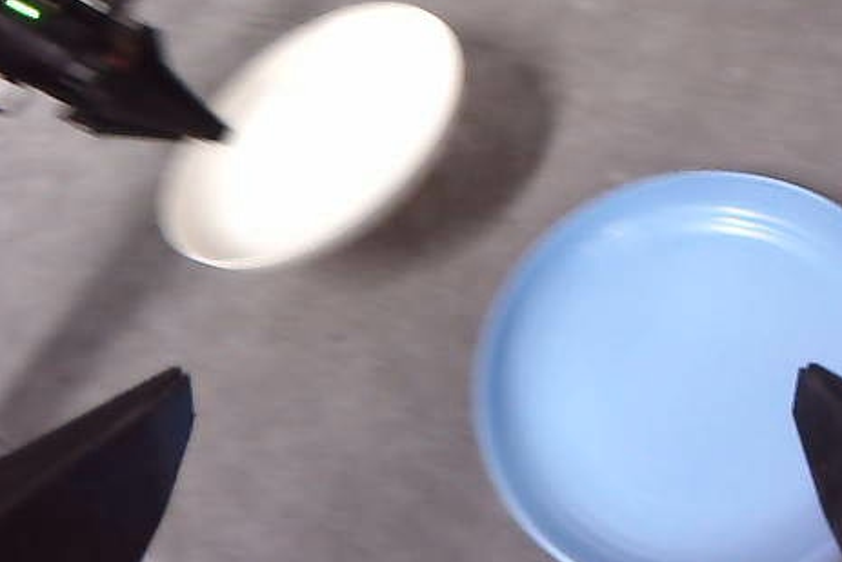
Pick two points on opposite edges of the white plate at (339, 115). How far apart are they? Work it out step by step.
Real size ≈ 18.9 cm
Edge pixels: (196, 259), (437, 18)
Size in the image = √((437 - 196)² + (259 - 18)²) = 341 px
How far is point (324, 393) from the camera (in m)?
0.46
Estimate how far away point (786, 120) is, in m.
0.44
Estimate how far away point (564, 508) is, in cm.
36.9
